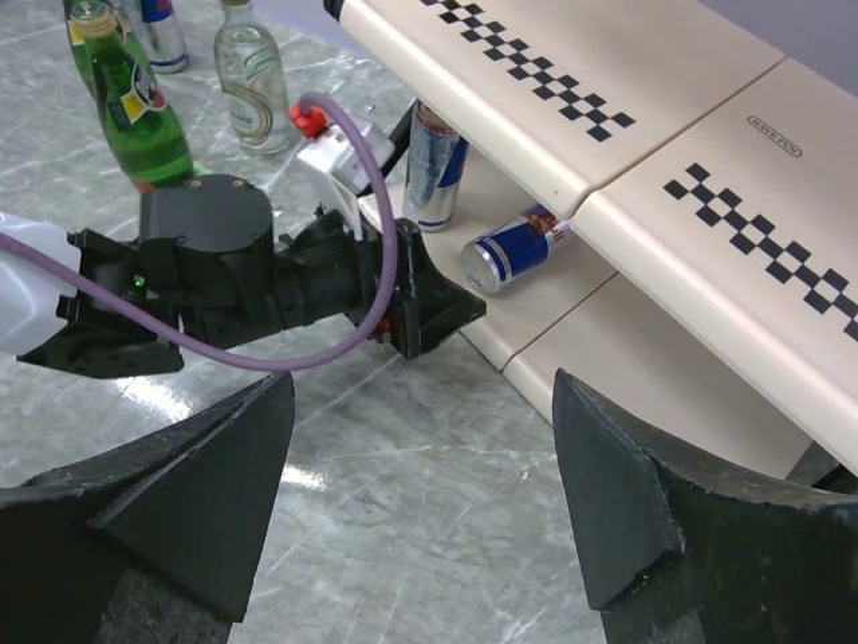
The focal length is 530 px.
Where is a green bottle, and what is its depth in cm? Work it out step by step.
Position in the image: (144, 134)
Edge pixels: (98, 108), (154, 80)
Apparent span = sqrt((154 - 98)^2 + (108 - 80)^2) = 63 px
True span: about 5.4 cm
Distance = focal length * true span / apparent span = 530 * 5.4 / 63 = 45.4 cm
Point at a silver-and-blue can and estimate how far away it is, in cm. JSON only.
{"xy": [165, 40], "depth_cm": 62.8}
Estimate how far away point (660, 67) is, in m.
0.375
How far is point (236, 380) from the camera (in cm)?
46.3
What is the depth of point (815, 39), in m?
0.442
